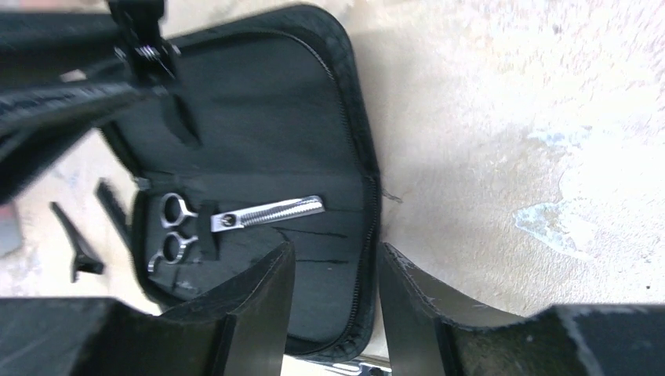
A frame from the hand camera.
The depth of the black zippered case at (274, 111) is 185 millimeters.
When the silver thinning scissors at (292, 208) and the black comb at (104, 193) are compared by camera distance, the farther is the black comb.
